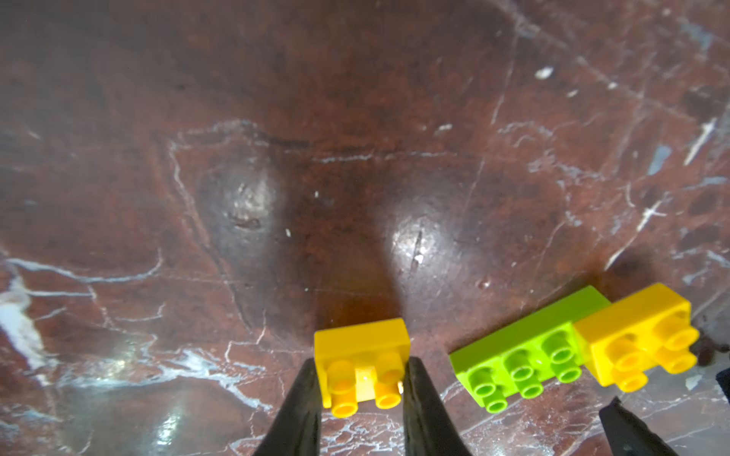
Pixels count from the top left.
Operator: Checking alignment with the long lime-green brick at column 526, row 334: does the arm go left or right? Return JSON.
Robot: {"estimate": "right"}
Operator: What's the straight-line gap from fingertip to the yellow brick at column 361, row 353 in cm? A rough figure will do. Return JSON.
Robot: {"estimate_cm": 2}
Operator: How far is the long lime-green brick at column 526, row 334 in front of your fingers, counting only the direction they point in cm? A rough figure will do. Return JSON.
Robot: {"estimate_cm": 1}
